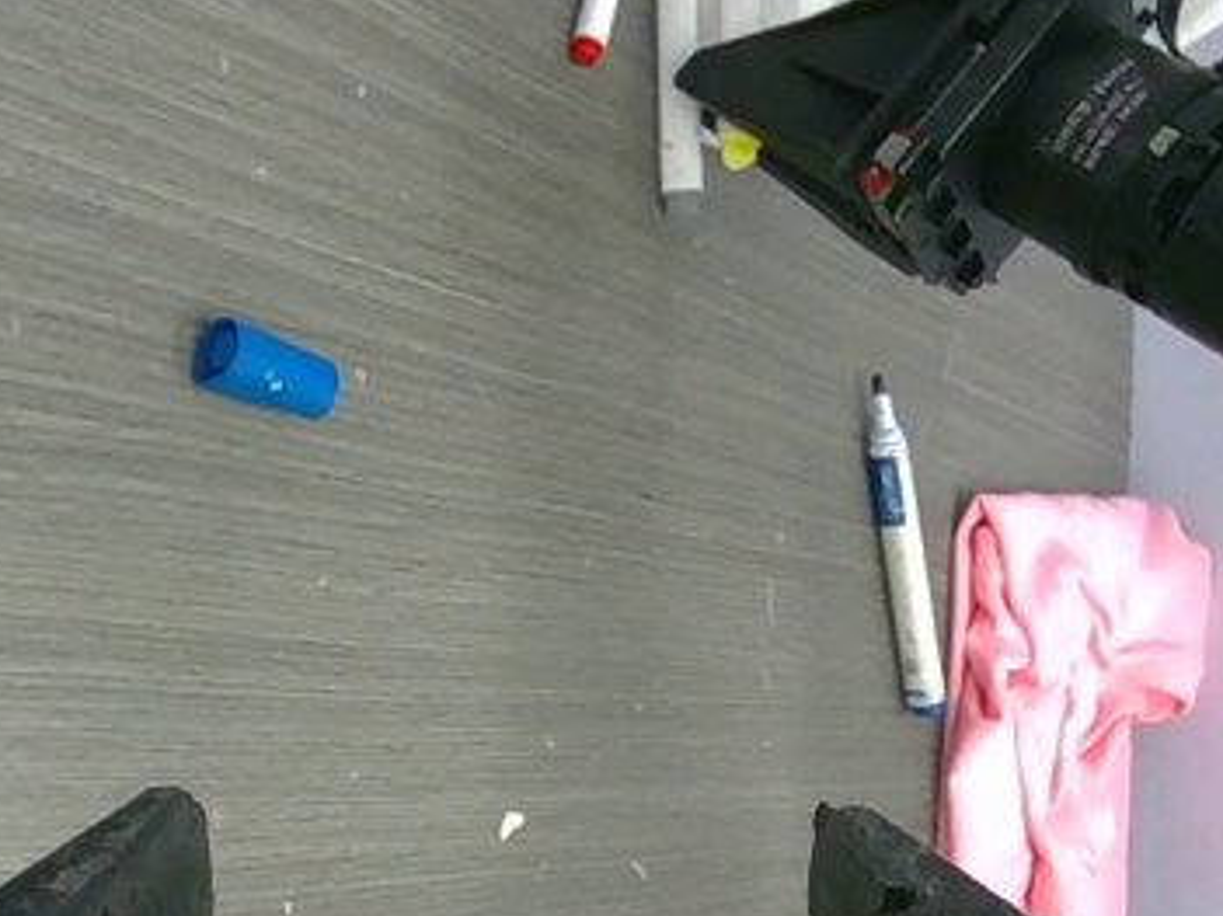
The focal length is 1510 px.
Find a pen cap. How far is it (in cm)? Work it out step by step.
Pixel: (249, 363)
Opposite edges: (198, 346), (337, 392)
Size in pixels = √((337 - 198)² + (392 - 346)²) = 146 px
Actual size ≈ 3.3 cm
Distance from the camera = focal length × actual size / size in pixels = 1510 × 3.3 / 146 = 34.1 cm
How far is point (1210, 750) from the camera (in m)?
0.825
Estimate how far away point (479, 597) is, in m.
0.410
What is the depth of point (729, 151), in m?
0.455
